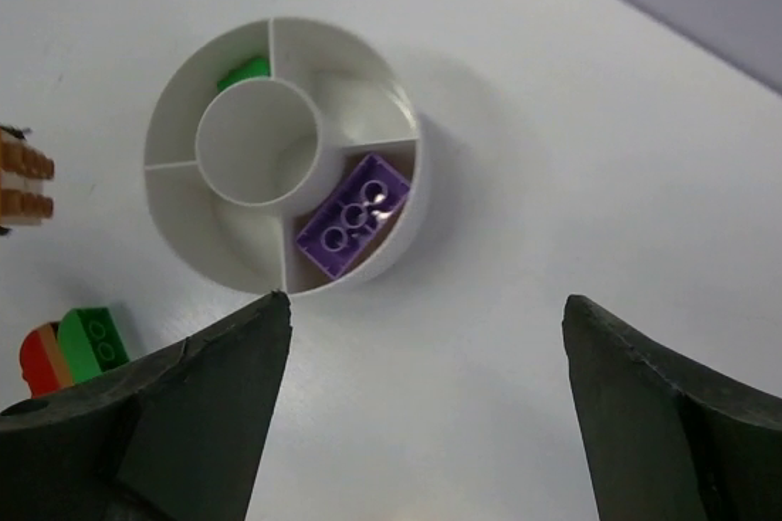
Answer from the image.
### How far left or right should I steer the arm to line up with the purple lego?
4.5 cm to the left

### The purple lego: how far in front of the fingers, along the direction the hand points?
11.7 cm

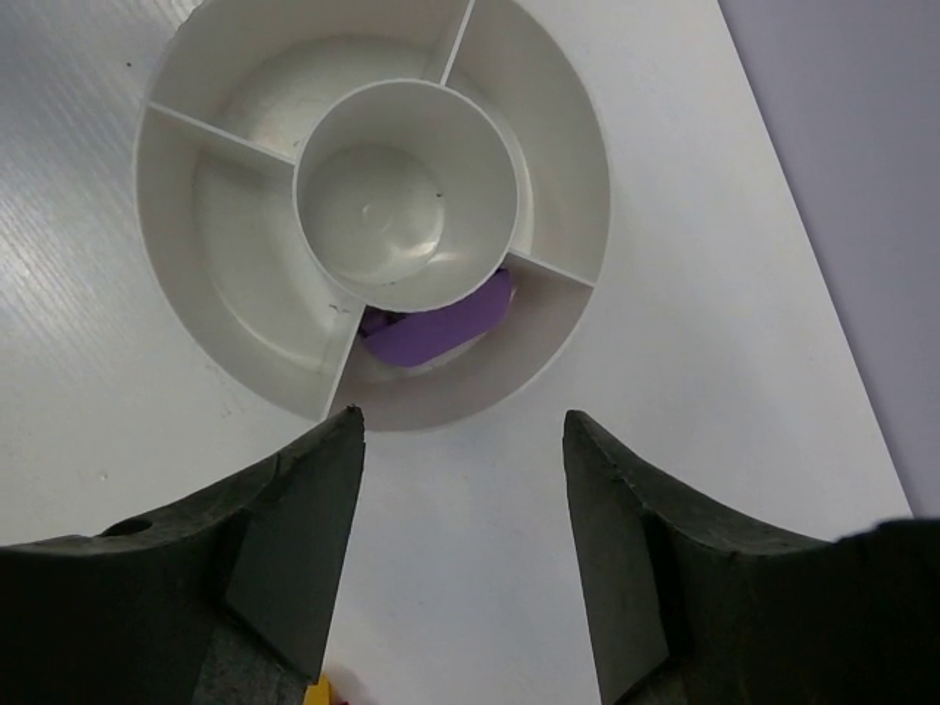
### How far left or right should I steer the arm to line up with the white bowl at (x=566, y=132)?
3.5 cm to the right

### The white bowl at (x=566, y=132): how far in front of the fingers, along the direction the hand points?
11.5 cm

